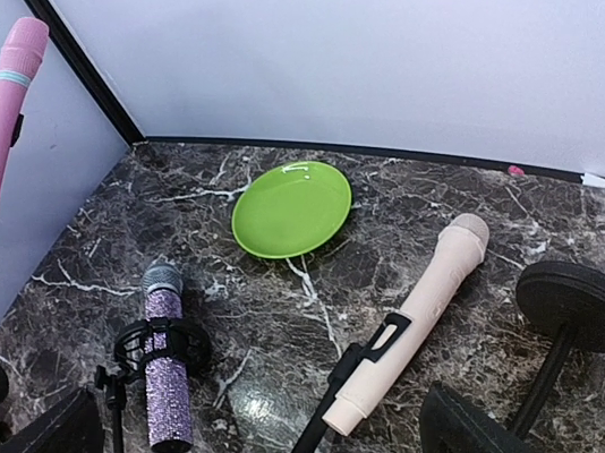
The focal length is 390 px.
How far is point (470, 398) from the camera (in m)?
0.27
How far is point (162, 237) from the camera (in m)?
0.55
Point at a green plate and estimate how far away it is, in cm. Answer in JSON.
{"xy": [291, 211], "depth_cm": 47.5}
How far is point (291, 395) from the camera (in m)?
0.34
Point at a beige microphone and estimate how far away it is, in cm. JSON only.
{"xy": [460, 248], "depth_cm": 31.3}
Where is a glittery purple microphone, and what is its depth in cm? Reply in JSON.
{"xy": [169, 393], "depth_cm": 30.4}
